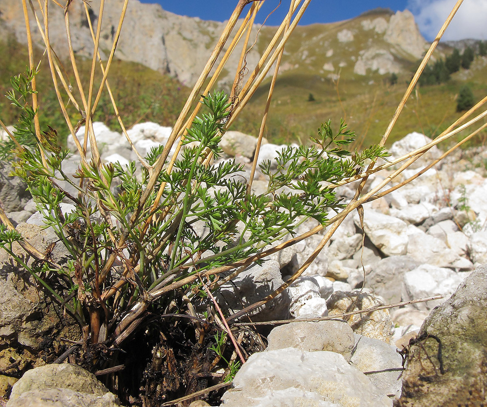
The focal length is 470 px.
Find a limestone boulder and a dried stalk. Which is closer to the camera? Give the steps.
Limestone boulder: at (256, 292), depth ≈ 51.1 cm
Dried stalk: at (343, 314), depth ≈ 43.6 cm
Depths: 43.6 < 51.1
Closer to the camera: dried stalk
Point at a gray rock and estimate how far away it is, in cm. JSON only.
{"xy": [58, 380], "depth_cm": 38.0}
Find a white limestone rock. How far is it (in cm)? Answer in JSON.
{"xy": [313, 337], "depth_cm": 46.5}
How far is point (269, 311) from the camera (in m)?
0.506
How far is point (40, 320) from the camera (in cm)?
44.3
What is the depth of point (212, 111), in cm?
35.3
